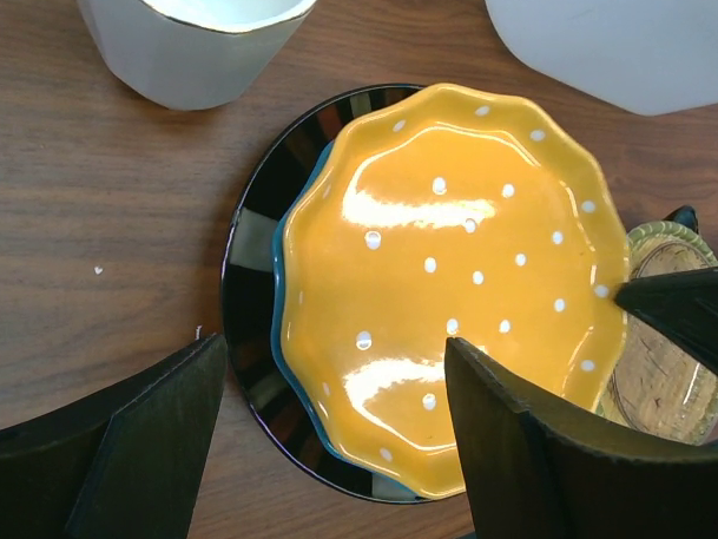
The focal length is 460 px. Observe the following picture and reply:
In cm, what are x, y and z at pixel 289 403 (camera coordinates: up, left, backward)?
(-6.3, 3.3, -21.5)

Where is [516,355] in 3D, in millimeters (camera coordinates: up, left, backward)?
(-46, -85, -246)

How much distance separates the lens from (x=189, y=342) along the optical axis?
0.236 meters

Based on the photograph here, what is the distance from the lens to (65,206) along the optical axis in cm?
21.2

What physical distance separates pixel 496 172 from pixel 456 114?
0.038 meters

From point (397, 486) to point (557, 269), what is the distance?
145 millimetres

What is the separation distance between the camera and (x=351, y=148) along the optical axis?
0.197 metres

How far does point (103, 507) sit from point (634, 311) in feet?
0.838

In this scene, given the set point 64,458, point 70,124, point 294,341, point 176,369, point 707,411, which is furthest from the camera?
point 707,411

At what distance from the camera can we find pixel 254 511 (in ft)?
0.823

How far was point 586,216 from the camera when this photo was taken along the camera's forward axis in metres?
0.257

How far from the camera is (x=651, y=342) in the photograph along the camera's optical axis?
1.135 ft

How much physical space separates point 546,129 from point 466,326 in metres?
0.110

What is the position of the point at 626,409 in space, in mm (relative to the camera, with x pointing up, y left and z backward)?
(-99, -189, -322)

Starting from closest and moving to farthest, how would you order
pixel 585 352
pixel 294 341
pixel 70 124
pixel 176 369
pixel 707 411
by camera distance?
1. pixel 176 369
2. pixel 294 341
3. pixel 70 124
4. pixel 585 352
5. pixel 707 411

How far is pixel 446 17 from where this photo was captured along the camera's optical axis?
30.7 centimetres

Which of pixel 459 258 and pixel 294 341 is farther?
pixel 459 258

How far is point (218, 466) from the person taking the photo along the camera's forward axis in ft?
0.796

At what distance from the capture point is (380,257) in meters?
0.211

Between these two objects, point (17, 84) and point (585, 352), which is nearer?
point (17, 84)

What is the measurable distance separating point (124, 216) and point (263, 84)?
0.103 meters

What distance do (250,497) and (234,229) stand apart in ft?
0.491
